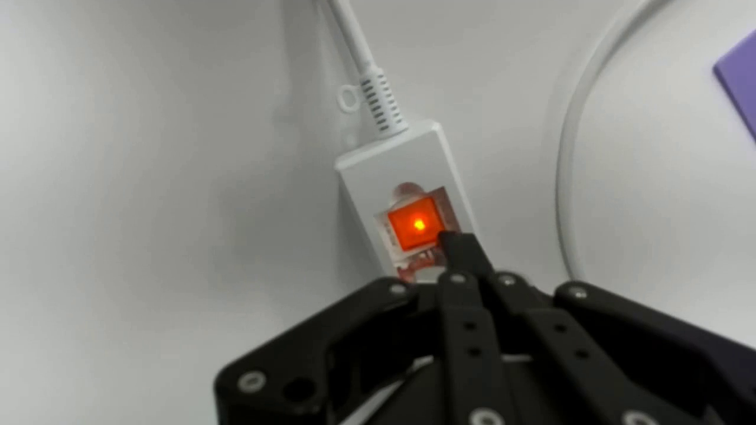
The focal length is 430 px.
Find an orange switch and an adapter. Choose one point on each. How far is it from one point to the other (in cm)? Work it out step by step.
Orange switch: pixel (416, 219), depth ≈ 19.4 cm
Adapter: pixel (400, 176), depth ≈ 19.0 cm
Difference across the image ≈ 2.0 cm
Depth difference = 19.4 − 19.0 = 0.4 cm
Straight-line distance = √(difference across the image² + depth difference²) = √(2.0² + 0.4²) = 2.0 cm
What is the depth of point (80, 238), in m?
0.228
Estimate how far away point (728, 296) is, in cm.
24.9
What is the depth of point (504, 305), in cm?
11.5
